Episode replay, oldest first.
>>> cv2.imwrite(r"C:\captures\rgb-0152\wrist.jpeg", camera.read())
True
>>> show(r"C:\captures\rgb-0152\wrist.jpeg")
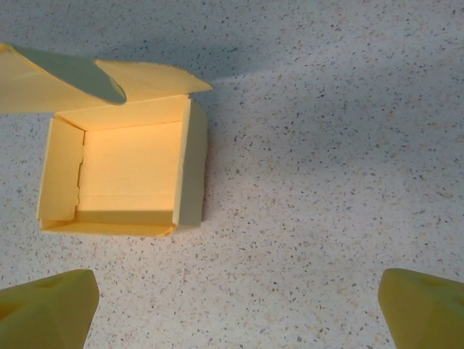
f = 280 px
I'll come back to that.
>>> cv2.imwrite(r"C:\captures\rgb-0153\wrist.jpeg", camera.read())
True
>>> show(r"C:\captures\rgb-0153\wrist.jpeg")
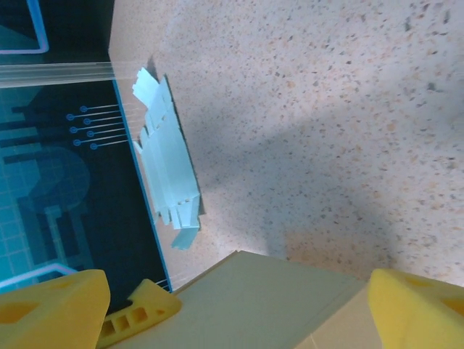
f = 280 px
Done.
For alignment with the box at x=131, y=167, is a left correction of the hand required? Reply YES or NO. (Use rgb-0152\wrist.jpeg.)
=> YES
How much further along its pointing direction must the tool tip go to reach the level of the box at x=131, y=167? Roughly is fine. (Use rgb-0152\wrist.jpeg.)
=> 19 centimetres
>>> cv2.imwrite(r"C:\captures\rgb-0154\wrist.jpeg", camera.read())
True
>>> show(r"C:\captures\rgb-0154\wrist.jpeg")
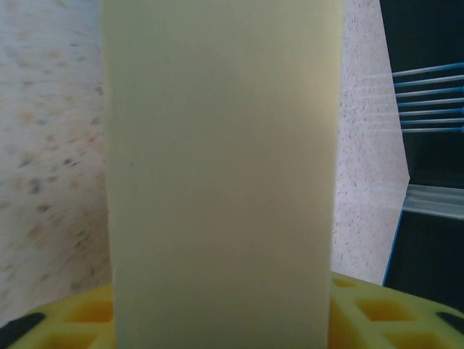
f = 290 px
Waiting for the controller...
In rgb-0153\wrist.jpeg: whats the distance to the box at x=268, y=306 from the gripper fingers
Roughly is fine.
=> 9 centimetres
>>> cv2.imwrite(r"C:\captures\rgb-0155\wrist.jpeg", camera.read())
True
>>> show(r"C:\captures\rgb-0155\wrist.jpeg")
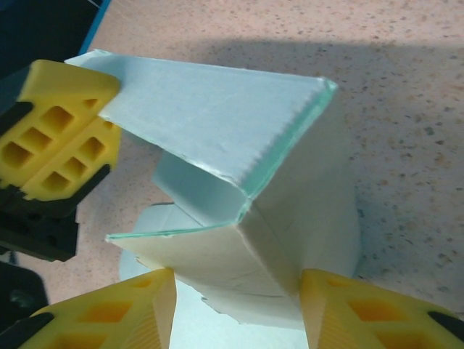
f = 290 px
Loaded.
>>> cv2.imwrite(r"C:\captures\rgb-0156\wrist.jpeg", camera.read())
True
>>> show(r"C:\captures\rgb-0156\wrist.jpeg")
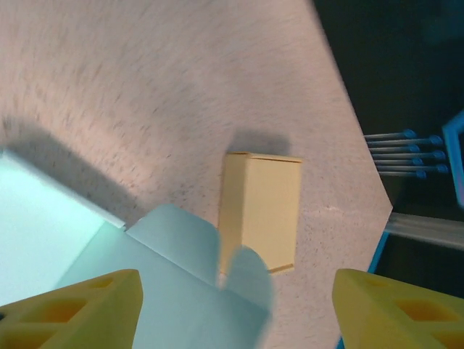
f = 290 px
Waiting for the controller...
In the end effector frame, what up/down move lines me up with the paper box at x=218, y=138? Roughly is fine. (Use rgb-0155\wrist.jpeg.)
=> 5 centimetres up
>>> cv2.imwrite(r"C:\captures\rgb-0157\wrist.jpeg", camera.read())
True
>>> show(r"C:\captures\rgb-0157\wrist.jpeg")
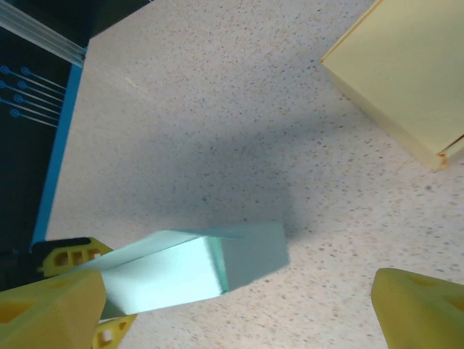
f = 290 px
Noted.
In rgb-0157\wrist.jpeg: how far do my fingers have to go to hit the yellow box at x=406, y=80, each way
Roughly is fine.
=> 14 centimetres right; 4 centimetres up; 18 centimetres forward
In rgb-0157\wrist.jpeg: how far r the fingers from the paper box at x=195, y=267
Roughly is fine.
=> 9 centimetres
